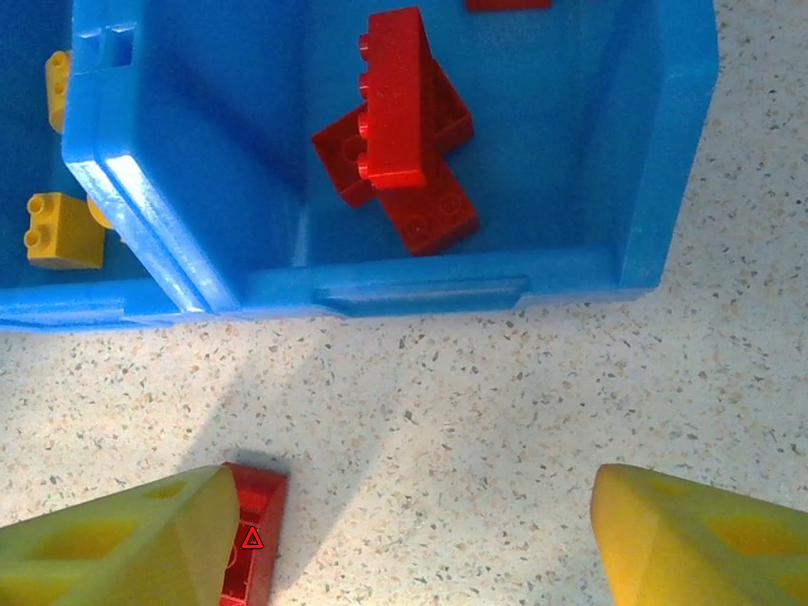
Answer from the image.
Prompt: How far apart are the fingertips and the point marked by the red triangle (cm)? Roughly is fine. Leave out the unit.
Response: 14

